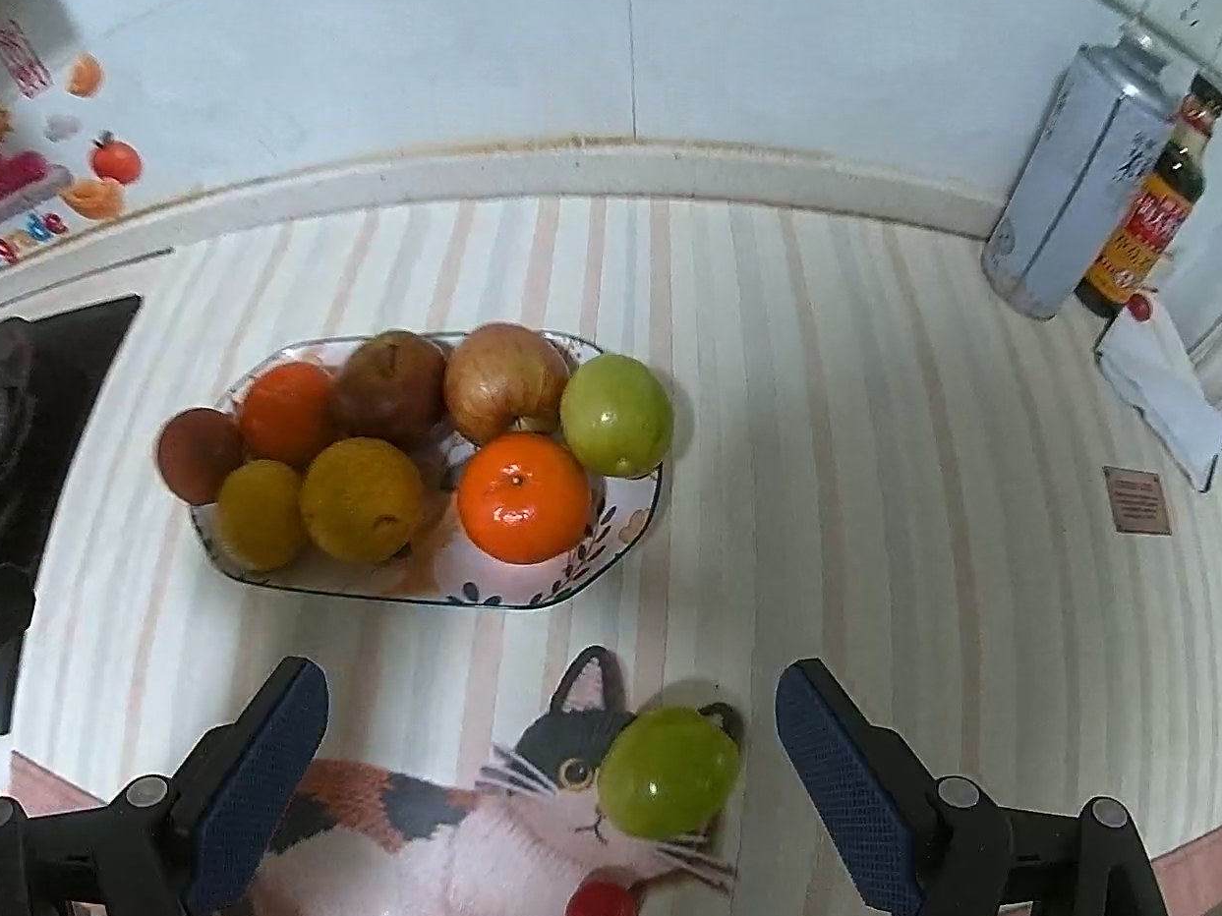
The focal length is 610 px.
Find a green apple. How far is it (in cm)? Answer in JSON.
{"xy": [615, 413], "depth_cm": 26.7}
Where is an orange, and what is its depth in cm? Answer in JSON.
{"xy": [523, 497], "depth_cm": 26.9}
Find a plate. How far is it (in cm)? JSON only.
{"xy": [441, 568], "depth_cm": 30.5}
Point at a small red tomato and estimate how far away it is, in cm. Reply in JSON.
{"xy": [600, 914], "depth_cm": 22.2}
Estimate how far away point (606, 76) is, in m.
0.33
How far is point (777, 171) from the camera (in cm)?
37.3
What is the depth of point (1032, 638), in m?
0.26
